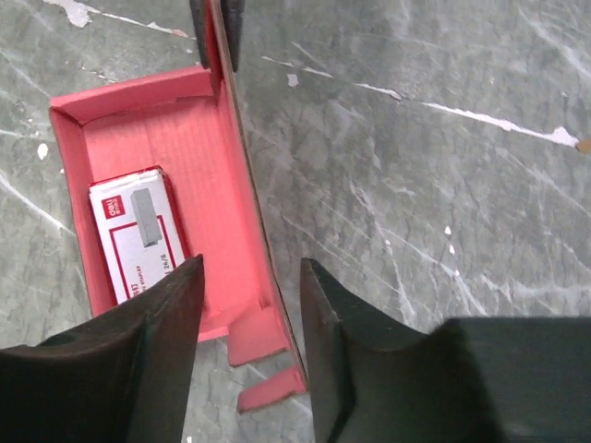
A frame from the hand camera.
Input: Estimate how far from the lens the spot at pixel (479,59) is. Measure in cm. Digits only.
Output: 24.4
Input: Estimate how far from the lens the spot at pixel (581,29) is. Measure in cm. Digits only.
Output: 25.4
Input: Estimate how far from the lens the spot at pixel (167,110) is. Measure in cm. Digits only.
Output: 21.4
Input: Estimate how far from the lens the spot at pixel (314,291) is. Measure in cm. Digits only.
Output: 10.8
